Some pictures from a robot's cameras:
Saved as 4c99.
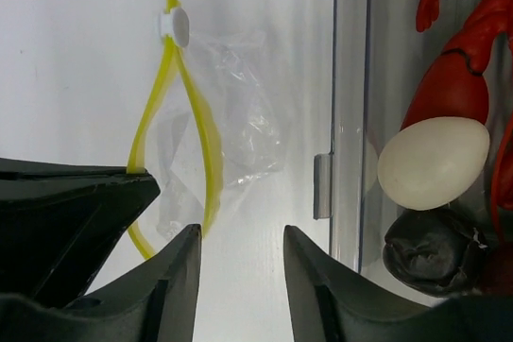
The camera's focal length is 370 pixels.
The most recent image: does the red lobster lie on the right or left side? right
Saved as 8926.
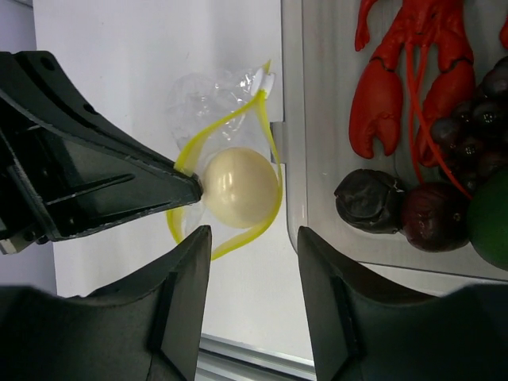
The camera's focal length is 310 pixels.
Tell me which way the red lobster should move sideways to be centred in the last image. left
